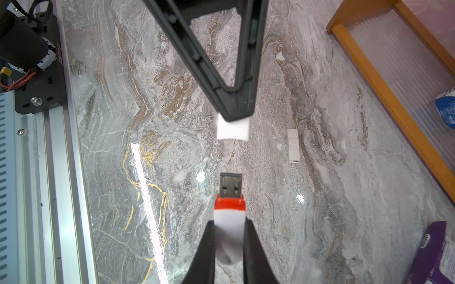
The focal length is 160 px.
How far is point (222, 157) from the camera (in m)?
0.264
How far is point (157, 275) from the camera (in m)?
0.216
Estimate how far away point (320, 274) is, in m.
0.226
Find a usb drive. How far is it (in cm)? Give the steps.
Position in the image: (229, 215)
Opposite edges: (213, 218), (245, 219)
Apparent size = sqrt((245 - 213)^2 + (219 - 218)^2) = 32 px
Physical size: about 1.7 cm
Depth = focal length * physical size / apparent size = 160 * 1.7 / 32 = 8.5 cm
